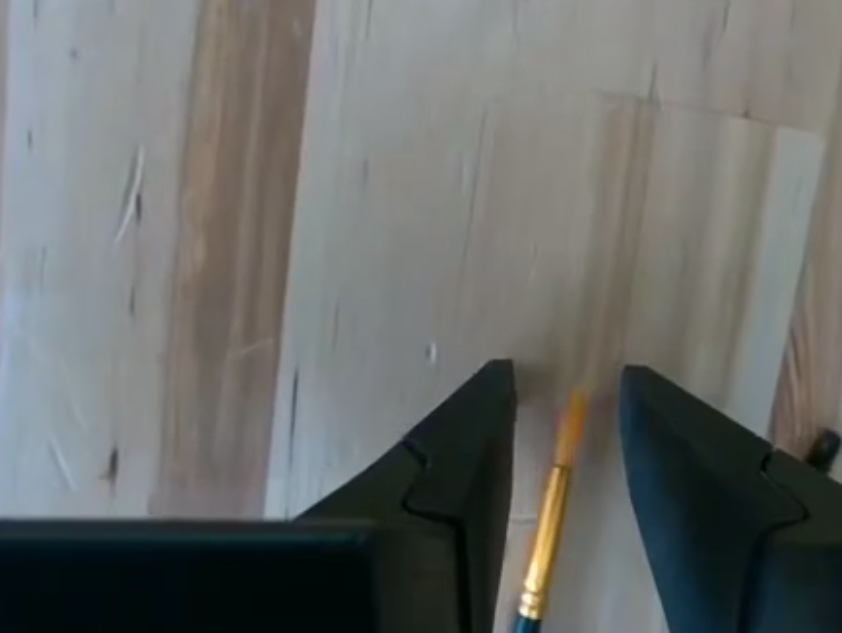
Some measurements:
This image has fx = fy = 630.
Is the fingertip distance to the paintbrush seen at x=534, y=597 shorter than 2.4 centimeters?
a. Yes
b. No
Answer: b
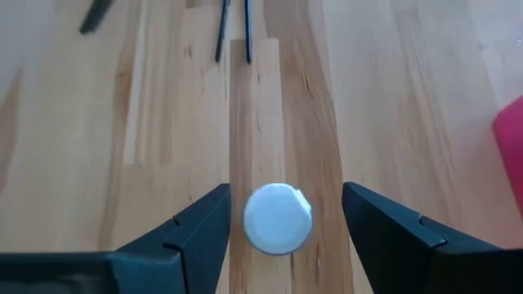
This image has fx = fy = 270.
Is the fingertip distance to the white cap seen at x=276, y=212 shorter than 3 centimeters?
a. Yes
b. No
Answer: a
